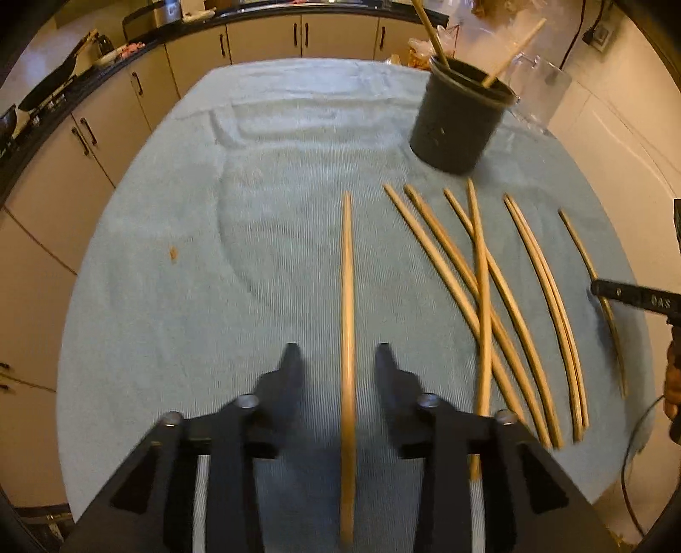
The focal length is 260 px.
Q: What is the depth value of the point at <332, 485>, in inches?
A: 4.4 in
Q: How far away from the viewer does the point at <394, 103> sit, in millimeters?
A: 277 mm
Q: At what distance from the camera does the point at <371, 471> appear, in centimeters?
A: 11.5 cm
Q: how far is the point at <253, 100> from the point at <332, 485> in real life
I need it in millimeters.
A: 390 mm
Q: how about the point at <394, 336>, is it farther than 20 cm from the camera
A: No
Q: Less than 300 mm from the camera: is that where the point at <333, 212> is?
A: Yes
